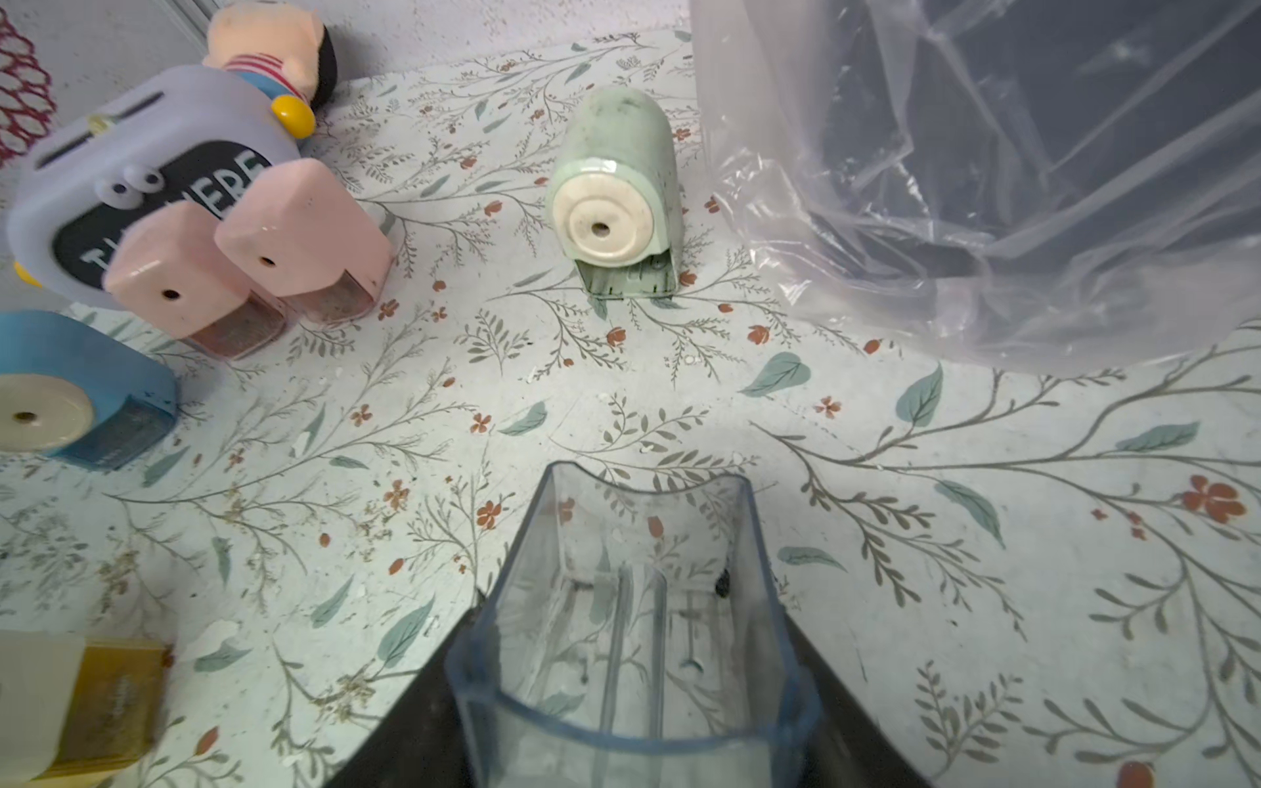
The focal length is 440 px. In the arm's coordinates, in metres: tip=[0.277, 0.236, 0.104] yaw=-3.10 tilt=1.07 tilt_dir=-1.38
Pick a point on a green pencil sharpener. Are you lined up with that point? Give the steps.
Green pencil sharpener: at (615, 209)
Where the gripper would land, going straight down: (691, 666)
Gap right in the picture ≈ -0.009 m
Gap up in the picture ≈ 0.159 m
Picture right, in the arm's axes = (cos(yaw), sin(yaw)) = (cos(-3.10), sin(-3.10)) = (-0.999, -0.042)
Picture up, in the arm's axes = (-sin(yaw), cos(yaw)) = (0.042, -0.999)
Move = gap right × picture right + gap up × picture up = -0.009 × (-0.999, -0.042) + 0.159 × (0.042, -0.999) = (0.016, -0.158) m
Target = tip + move = (0.277, 0.236) + (0.016, -0.158) = (0.293, 0.078) m
Length of the move = √(0.016² + (-0.158)²) = 0.159 m
Lined up (within 0.02 m)? 0.159 ≥ 0.02, so no
